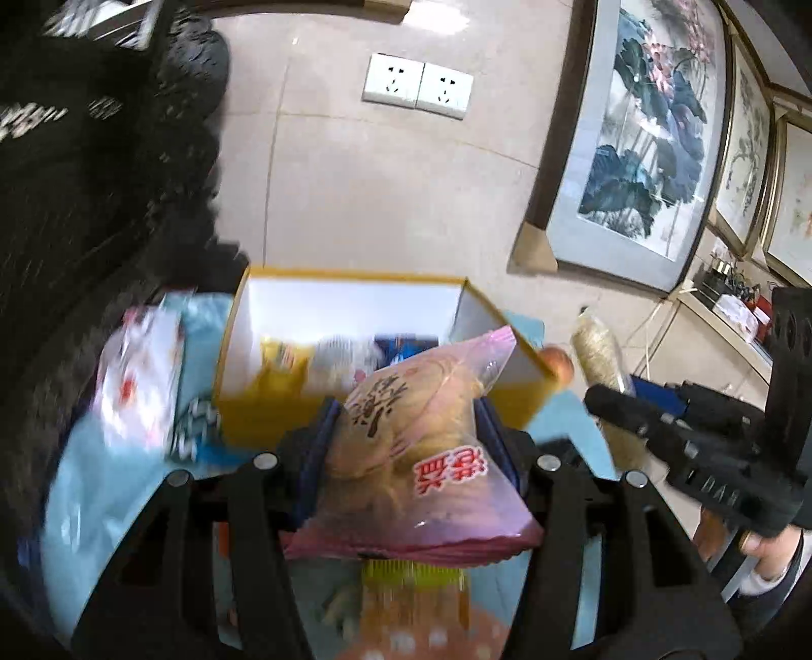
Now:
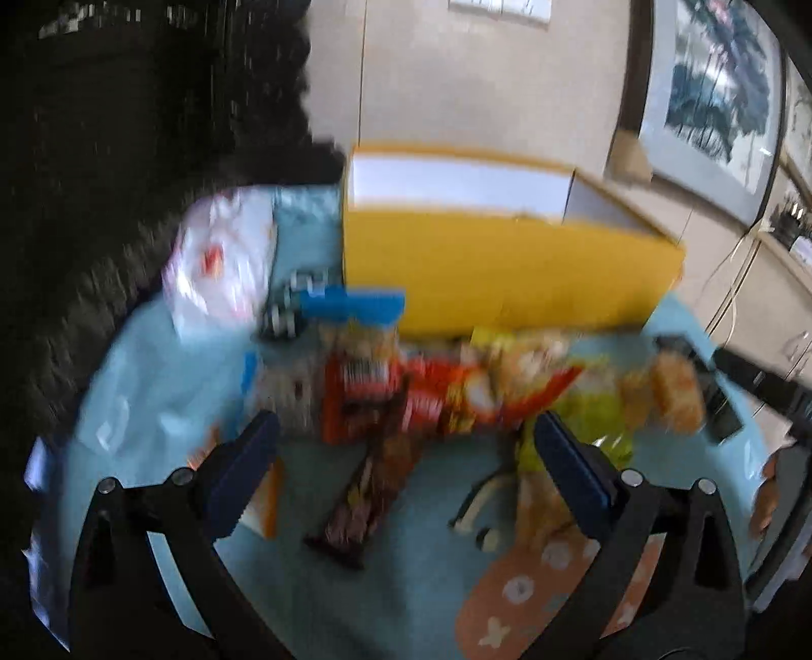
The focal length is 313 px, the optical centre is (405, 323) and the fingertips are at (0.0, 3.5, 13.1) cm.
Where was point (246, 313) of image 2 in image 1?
[158, 437]
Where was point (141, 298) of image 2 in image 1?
[75, 416]
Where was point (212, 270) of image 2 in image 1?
[127, 400]
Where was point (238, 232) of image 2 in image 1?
[148, 356]
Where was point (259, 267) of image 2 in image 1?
[166, 393]
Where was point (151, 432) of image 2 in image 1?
[100, 533]
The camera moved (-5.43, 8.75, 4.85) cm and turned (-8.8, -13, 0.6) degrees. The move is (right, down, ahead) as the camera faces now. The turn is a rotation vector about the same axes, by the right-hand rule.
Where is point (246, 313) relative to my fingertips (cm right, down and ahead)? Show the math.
Match in image 1: (158, 437)
Lens distortion: too large to triangulate
Depth by eye ≈ 24.7 cm
Right of the camera ≈ -13.8 cm
Down from the camera ≈ -0.9 cm
Offset = (right, down, depth) − fingertips = (-13.8, -0.9, 24.7) − (0.0, 3.5, 13.1) = (-13.8, -4.4, 11.6) cm
Between the fingers? no
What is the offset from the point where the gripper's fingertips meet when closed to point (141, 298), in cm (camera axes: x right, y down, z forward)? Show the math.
Match in image 1: (75, 416)
Lens distortion: too large to triangulate
Depth by eye ≈ 20.6 cm
Right of the camera ≈ -23.7 cm
Down from the camera ≈ -2.2 cm
Offset = (right, down, depth) − fingertips = (-23.7, -2.2, 20.6) − (0.0, 3.5, 13.1) = (-23.7, -5.7, 7.5) cm
Between the fingers? no
